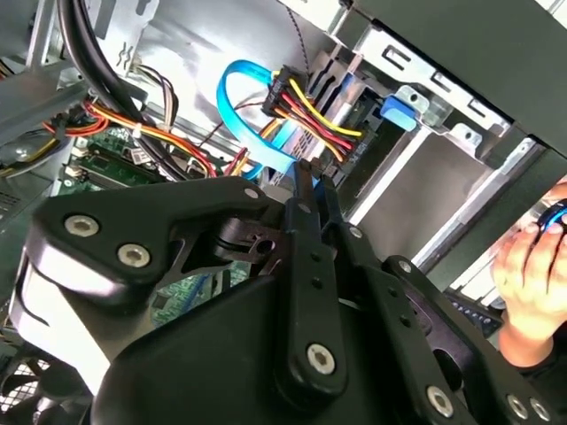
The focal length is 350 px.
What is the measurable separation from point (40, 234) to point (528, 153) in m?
0.191

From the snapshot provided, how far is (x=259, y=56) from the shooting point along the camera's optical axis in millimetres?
288

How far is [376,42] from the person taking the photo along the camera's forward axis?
0.445 ft

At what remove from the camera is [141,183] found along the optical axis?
0.982 ft

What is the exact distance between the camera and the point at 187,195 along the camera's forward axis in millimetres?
97

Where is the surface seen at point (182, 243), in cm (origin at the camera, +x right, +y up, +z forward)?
(-2.7, -0.9, 9.6)

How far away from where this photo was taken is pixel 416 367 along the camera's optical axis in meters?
0.071

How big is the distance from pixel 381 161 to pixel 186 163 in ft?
0.623

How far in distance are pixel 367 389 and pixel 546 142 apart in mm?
148

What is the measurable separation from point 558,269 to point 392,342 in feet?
1.271

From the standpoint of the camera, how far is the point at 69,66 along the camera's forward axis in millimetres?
229

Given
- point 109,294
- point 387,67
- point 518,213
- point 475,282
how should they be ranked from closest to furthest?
1. point 109,294
2. point 387,67
3. point 518,213
4. point 475,282

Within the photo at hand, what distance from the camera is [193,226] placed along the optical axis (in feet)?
0.312

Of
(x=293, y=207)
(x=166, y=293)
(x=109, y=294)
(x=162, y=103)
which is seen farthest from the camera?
(x=166, y=293)

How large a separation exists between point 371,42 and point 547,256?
0.350m

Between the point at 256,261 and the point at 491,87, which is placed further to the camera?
the point at 491,87

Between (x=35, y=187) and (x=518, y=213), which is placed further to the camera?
(x=35, y=187)

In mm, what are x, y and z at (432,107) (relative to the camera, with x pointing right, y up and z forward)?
(70, 48, 162)

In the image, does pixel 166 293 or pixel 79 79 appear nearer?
pixel 79 79

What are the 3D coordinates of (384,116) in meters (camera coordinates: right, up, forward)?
(0.046, 0.043, 0.158)

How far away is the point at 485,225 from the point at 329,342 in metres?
0.144

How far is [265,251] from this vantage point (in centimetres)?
11.2

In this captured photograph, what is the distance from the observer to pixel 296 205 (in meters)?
0.119
